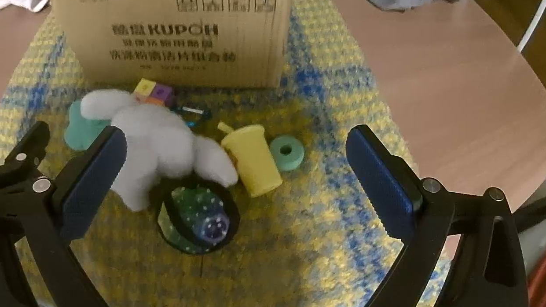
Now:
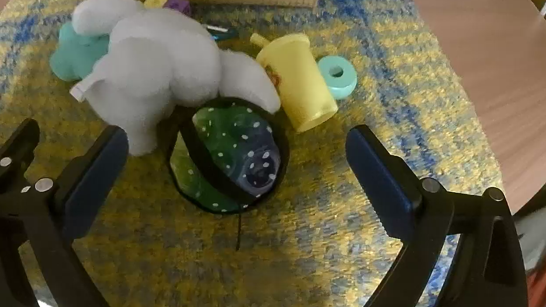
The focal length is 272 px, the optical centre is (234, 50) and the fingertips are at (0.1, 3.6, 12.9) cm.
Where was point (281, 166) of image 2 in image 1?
[231, 225]
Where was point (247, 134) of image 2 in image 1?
[206, 206]
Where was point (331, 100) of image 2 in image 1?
[278, 176]
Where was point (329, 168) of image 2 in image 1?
[276, 223]
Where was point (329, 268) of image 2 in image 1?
[273, 293]
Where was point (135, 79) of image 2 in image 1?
[131, 167]
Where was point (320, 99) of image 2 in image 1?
[268, 176]
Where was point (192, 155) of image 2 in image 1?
[171, 218]
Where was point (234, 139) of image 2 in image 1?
[197, 210]
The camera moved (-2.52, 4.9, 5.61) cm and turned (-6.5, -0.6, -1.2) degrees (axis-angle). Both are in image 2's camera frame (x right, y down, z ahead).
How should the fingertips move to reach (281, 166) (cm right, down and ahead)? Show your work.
Same point in image 1: (231, 225)
Lens distortion: too large to triangulate
Depth by eye ≈ 11.4 cm
Right of the camera ≈ 2.1 cm
Down from the camera ≈ 5.3 cm
From the fingertips = (right, down, depth) - fingertips = (2.1, 5.3, 11.4) - (0.1, 3.6, 12.9) = (2.0, 1.7, -1.5) cm
Is that point where the fingertips would close? maybe
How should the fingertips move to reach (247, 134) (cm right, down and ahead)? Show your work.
Same point in image 1: (206, 206)
Lens distortion: too large to triangulate
Depth by eye ≈ 11.4 cm
Right of the camera ≈ 0.6 cm
Down from the camera ≈ 3.7 cm
From the fingertips = (right, down, depth) - fingertips = (0.6, 3.7, 11.4) - (0.1, 3.6, 12.9) = (0.5, 0.1, -1.5) cm
Is that point where the fingertips would close? yes
